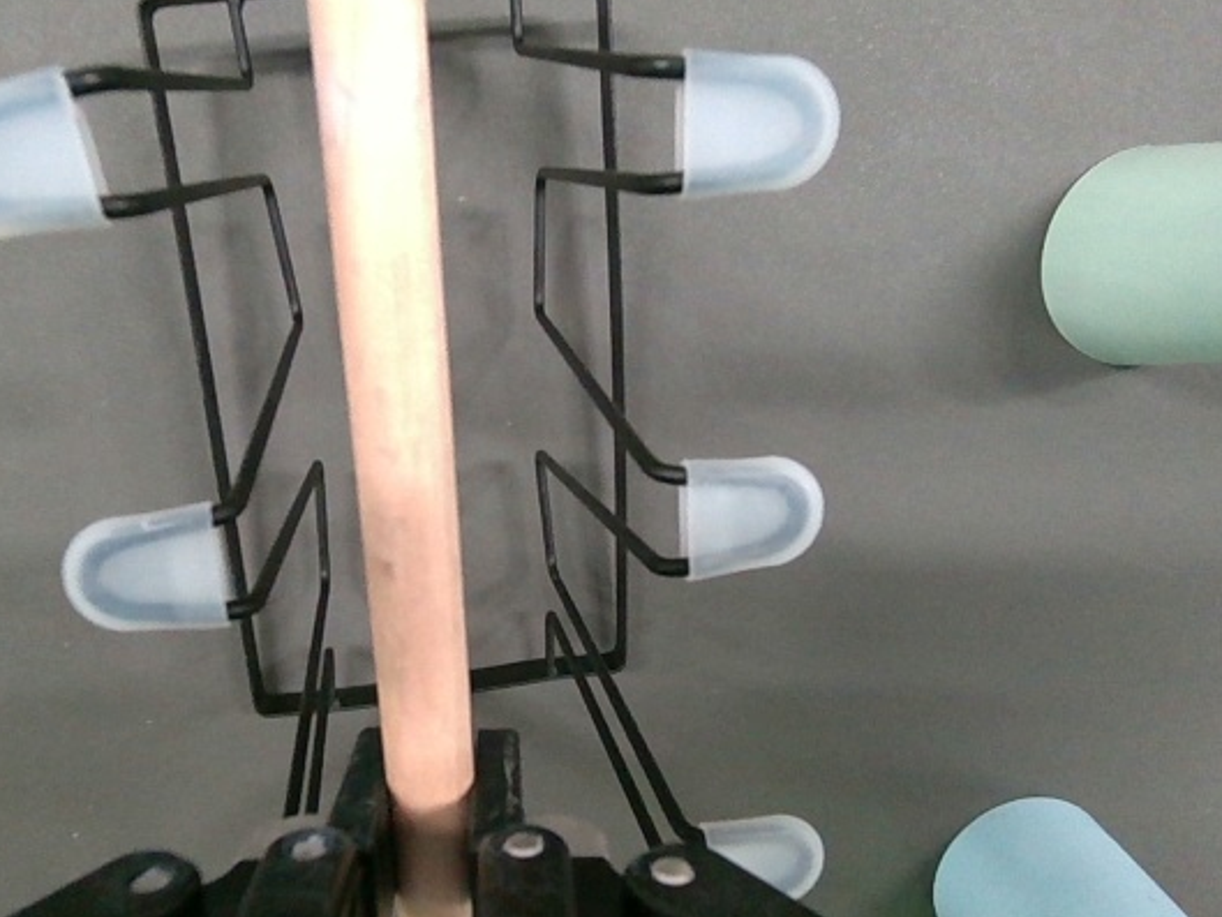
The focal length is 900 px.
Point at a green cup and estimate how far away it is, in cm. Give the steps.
Position in the image: (1133, 271)
Edge pixels: (1135, 148), (1135, 363)
Span in pixels = 363 - 148 = 215 px
Real span ≈ 7.4 cm
Depth = focal length · real span / span in pixels = 900 · 7.4 / 215 = 31.0 cm
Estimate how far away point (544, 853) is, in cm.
11.6
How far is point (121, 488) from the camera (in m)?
0.310
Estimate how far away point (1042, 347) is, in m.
0.327
